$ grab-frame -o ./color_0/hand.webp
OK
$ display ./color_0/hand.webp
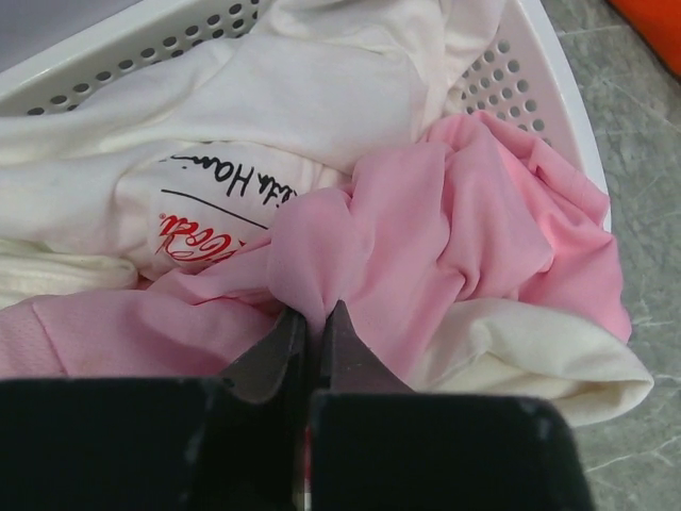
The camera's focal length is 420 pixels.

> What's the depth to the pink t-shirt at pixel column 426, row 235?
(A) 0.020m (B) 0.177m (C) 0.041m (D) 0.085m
(B)
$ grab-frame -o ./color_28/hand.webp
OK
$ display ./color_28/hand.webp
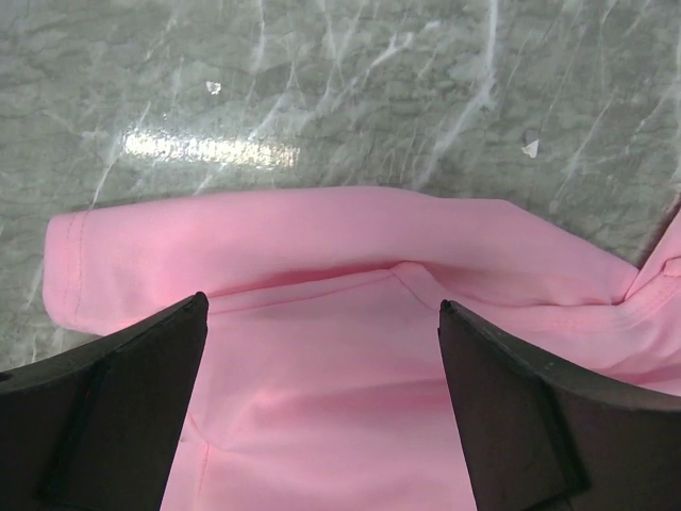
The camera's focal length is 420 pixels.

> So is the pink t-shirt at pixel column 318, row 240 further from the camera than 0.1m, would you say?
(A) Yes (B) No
(A)
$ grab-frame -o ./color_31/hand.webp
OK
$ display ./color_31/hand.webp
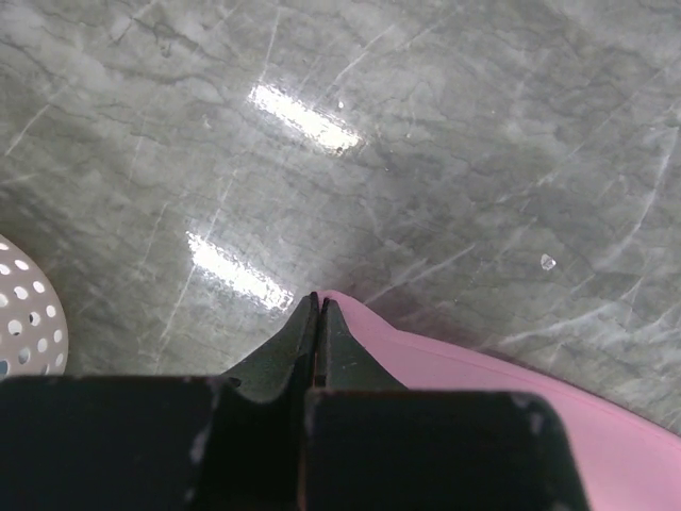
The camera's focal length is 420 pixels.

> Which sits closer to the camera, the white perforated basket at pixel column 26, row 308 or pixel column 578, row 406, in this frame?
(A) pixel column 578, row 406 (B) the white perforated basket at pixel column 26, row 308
(B)
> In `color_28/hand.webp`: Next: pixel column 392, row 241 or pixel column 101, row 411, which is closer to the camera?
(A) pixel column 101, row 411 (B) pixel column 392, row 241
(A)
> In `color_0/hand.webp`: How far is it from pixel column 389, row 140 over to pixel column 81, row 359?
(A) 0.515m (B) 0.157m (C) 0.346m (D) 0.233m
(B)
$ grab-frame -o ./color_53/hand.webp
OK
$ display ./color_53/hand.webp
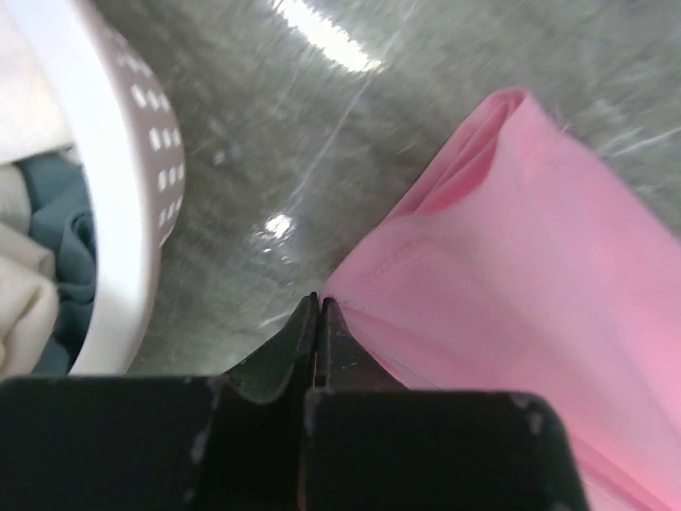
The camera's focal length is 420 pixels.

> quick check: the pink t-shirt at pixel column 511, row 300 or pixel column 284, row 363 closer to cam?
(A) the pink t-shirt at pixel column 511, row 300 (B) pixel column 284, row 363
(B)
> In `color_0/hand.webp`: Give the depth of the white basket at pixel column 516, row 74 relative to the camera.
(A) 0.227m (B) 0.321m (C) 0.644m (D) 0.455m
(A)
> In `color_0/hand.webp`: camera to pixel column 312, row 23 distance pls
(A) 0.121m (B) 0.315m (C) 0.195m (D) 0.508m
(C)
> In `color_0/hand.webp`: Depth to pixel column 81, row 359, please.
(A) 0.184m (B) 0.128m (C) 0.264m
(B)
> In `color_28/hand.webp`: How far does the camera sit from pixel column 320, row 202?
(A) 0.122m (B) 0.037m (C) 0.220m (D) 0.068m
(C)
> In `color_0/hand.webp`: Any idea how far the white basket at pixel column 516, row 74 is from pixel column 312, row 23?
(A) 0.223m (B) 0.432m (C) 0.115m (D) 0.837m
(C)
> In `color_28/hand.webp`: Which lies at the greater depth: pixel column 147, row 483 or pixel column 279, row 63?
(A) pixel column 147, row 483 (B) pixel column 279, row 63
(B)
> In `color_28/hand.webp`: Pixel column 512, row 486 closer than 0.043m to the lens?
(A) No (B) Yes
(A)
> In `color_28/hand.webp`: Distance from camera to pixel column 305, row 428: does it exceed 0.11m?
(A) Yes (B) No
(A)
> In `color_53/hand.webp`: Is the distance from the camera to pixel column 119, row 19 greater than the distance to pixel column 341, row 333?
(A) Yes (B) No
(A)
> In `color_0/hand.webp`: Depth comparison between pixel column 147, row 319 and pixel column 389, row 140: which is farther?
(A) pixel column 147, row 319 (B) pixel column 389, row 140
(B)
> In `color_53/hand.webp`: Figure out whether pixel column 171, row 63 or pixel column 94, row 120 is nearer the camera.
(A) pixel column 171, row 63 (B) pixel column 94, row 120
(B)
